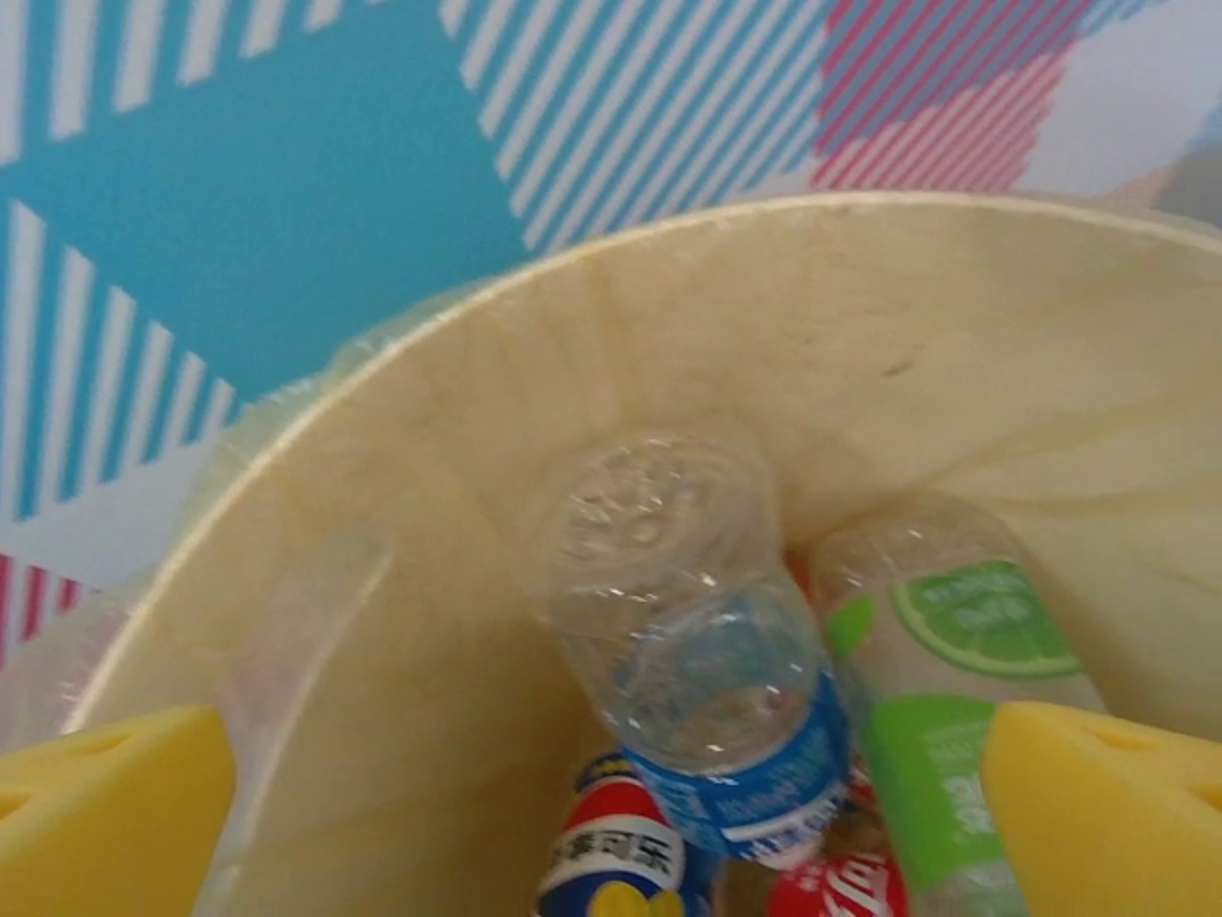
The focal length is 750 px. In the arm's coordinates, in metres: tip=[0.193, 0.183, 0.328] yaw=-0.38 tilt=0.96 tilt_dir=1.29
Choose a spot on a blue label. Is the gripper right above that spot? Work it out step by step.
Blue label: at (766, 812)
Where the gripper would land: (666, 808)
Error right in the image ≈ 0.026 m
Error up in the image ≈ -0.001 m
Image right, in the arm's axes = (cos(yaw), sin(yaw)) = (cos(-0.38), sin(-0.38)) = (0.929, -0.371)
Image up, in the arm's axes = (-sin(yaw), cos(yaw)) = (0.371, 0.929)
Move = error right * image right + error up * image up = 0.026 * (0.929, -0.371) + (-0.001) * (0.371, 0.929) = (0.024, -0.011) m
Target = tip + move = (0.193, 0.183) + (0.024, -0.011) = (0.217, 0.172) m
Distance to move = sqrt(0.024^2 + (-0.011)^2) = 0.026 m
Lined up (within 0.02 m)? 0.026 >= 0.02, so no
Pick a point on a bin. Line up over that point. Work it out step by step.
Bin: at (1012, 354)
Where the gripper would land: (666, 808)
Error right in the image ≈ 0.087 m
Error up in the image ≈ 0.089 m
Image right, in the arm's axes = (cos(yaw), sin(yaw)) = (cos(-0.38), sin(-0.38)) = (0.929, -0.371)
Image up, in the arm's axes = (-sin(yaw), cos(yaw)) = (0.371, 0.929)
Move = error right * image right + error up * image up = 0.087 * (0.929, -0.371) + 0.089 * (0.371, 0.929) = (0.114, 0.050) m
Target = tip + move = (0.193, 0.183) + (0.114, 0.050) = (0.307, 0.233) m
Distance to move = sqrt(0.114^2 + 0.050^2) = 0.124 m
Lined up to begin with (within 0.02 m)? 0.124 >= 0.02, so no
